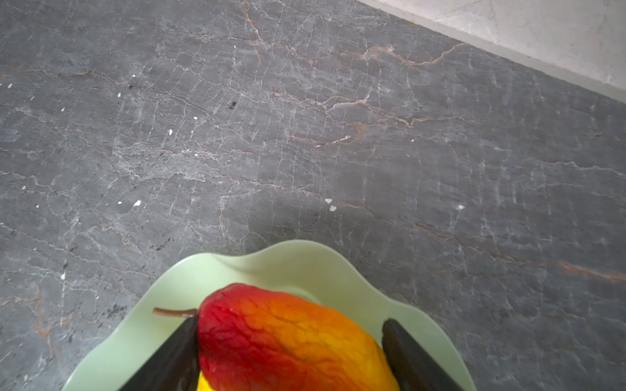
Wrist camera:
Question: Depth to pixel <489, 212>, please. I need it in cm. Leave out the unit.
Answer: 20.4

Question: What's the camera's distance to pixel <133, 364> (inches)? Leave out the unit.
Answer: 4.8

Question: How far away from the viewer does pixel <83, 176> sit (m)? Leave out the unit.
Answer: 0.200

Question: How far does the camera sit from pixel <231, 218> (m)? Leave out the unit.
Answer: 0.195

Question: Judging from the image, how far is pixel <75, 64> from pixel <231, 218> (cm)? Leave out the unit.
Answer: 23.8

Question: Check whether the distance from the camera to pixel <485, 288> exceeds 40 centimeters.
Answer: no

